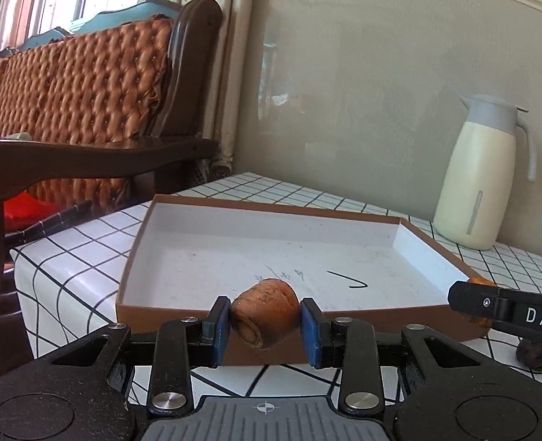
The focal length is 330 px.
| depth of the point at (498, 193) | 47 cm |
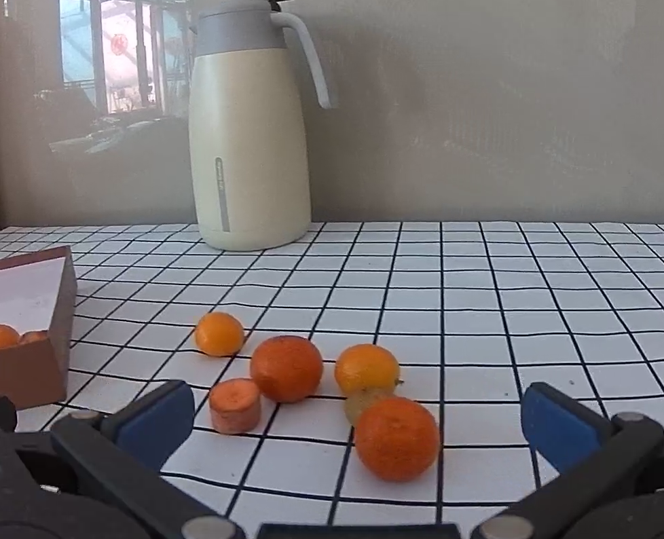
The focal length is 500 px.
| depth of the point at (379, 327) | 37 cm |
